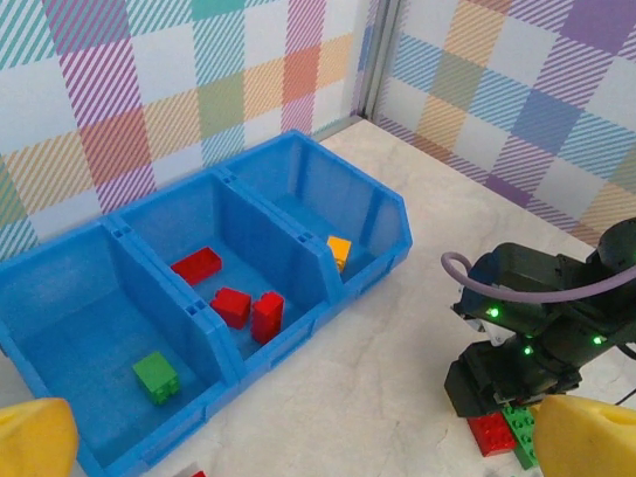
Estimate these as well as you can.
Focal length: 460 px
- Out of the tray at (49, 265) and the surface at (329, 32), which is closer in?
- the tray at (49, 265)
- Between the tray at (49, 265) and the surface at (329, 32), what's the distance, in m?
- 0.584 meters
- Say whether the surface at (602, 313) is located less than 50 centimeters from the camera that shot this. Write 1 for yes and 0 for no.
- 1
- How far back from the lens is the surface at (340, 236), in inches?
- 27.3 inches
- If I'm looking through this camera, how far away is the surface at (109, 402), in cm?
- 47.2 centimeters
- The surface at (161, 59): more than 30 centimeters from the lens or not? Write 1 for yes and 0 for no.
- 1
